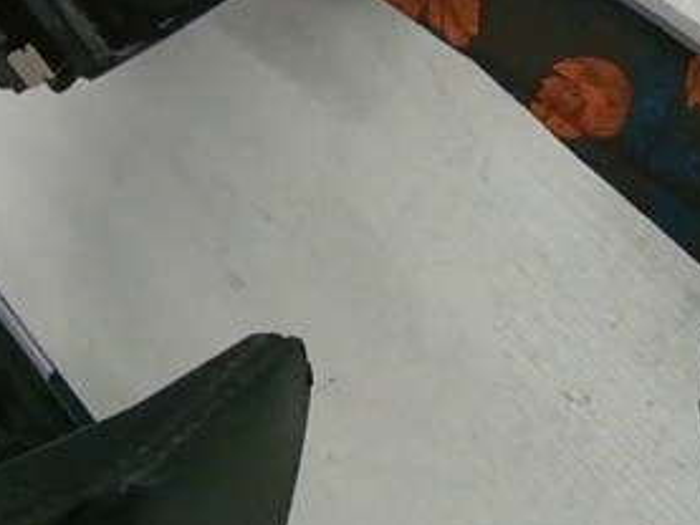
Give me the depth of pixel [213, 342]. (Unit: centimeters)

39.7

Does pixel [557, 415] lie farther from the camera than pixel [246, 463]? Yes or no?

yes

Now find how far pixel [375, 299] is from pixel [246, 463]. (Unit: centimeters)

21.1

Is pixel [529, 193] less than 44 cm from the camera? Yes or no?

yes

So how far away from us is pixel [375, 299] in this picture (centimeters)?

32.4

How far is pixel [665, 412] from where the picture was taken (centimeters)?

25.7

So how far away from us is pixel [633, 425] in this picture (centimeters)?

26.6

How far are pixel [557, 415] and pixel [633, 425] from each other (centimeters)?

2.5

